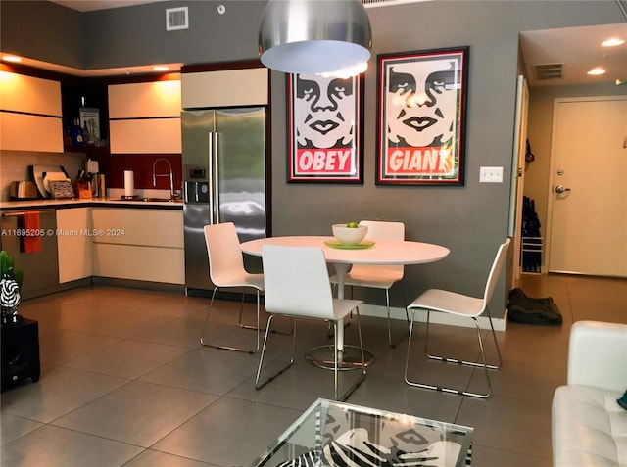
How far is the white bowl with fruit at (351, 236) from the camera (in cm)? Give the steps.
Edges: (333, 236), (367, 232)
Real size ≈ 21.1 cm
Apparent size = √((367 − 333)² + (236 − 232)²) = 34 px
Focal length ≈ 520 px
Distance from the camera = focal length × real size ÷ apparent size = 520 × 21.1 ÷ 34 = 322.7 cm
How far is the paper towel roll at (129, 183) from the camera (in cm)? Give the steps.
Edges: (128, 169), (129, 197)
Real size ≈ 30.4 cm
Apparent size = √((129 − 128)² + (197 − 169)²) = 28 px
Distance from the camera = focal length × real size ÷ apparent size = 520 × 30.4 ÷ 28 = 564.6 cm
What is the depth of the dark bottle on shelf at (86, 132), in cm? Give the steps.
Edges: (85, 121), (87, 144)
Real size ≈ 25.7 cm
Apparent size = √((87 − 85)² + (144 − 121)²) = 23 px
Distance from the camera = focal length × real size ÷ apparent size = 520 × 25.7 ÷ 23 = 581.0 cm
